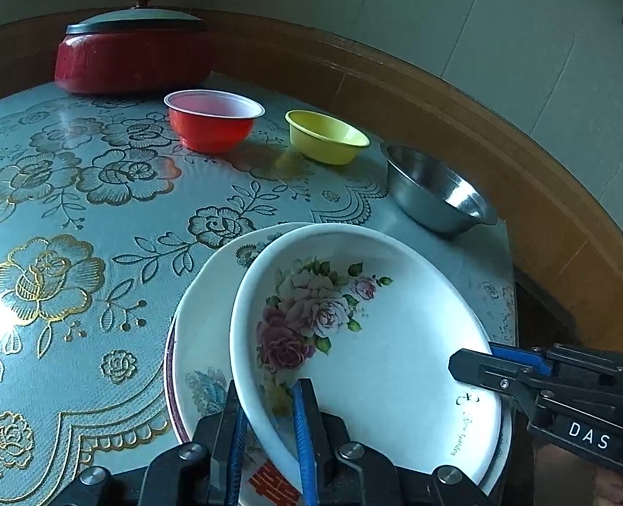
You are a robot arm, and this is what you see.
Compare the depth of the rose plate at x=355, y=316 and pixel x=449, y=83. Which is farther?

Pixel x=449, y=83 is the more distant one.

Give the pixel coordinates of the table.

x=10, y=201

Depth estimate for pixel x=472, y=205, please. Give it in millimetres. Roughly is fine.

It's 402 millimetres away.

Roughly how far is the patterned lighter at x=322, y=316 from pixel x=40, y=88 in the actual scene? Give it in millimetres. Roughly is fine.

I'd need a view that shows the patterned lighter, and this one doesn't.

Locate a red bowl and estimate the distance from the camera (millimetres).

x=214, y=120, 295 millimetres

